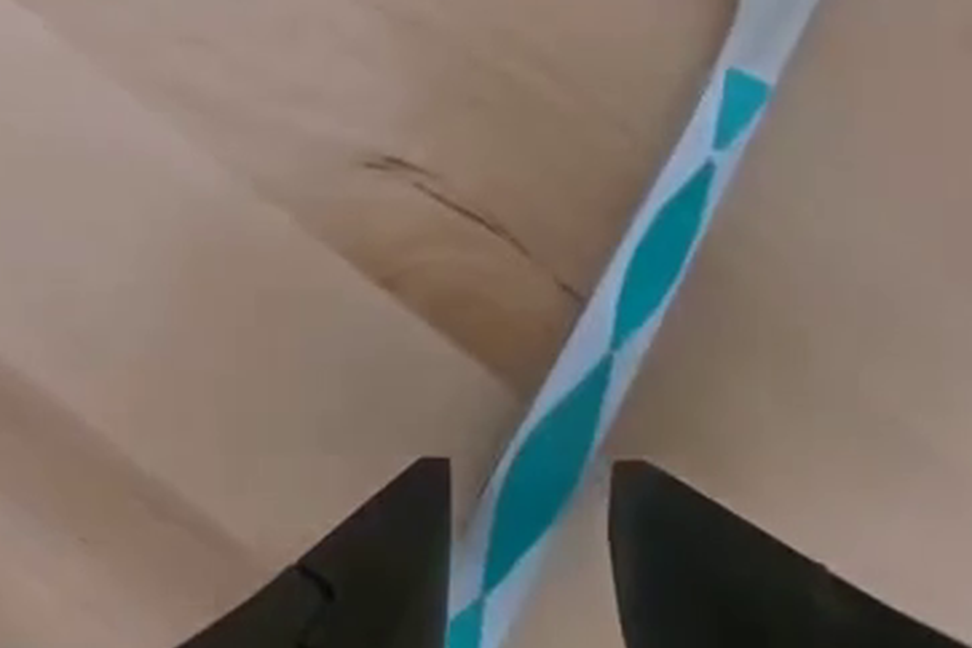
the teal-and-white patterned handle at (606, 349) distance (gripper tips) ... 0.019 m
